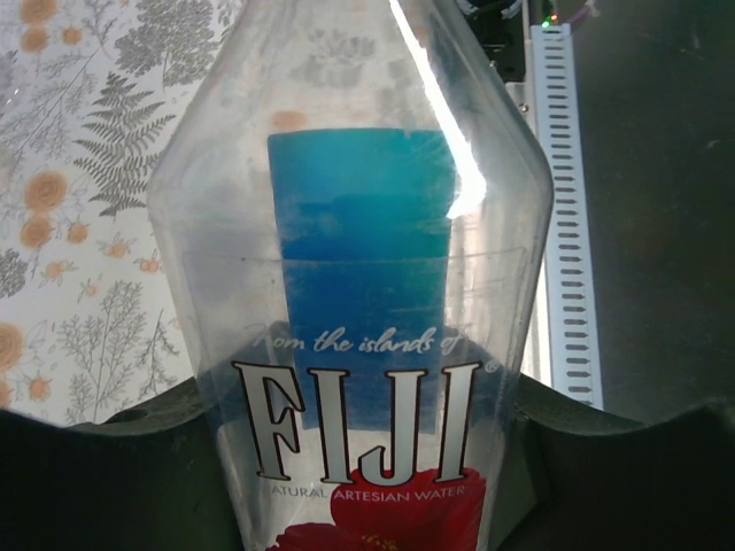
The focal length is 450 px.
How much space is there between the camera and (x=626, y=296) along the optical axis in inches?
15.17

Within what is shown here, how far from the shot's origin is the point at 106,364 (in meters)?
0.380

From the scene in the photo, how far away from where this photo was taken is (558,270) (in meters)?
0.393

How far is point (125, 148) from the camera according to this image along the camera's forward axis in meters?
0.431

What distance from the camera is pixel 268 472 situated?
65 mm

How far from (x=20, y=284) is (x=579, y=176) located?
51.8 centimetres

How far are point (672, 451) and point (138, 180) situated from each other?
0.464 metres

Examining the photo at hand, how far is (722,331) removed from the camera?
1.234 ft

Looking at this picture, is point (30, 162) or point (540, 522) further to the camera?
point (30, 162)

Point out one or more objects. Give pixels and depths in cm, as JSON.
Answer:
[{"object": "Fiji bottle", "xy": [356, 287], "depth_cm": 5.5}]

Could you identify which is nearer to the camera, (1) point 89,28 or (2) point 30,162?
(2) point 30,162

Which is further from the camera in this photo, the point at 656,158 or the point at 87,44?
the point at 87,44

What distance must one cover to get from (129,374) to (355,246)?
1.273 ft

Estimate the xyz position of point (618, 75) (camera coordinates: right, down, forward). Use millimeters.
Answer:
(252, -199, 439)

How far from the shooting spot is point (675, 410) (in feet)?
1.188

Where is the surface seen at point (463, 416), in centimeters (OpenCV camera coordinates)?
(1.4, 1.9, 6.1)

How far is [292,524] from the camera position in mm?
69

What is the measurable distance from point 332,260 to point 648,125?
483mm
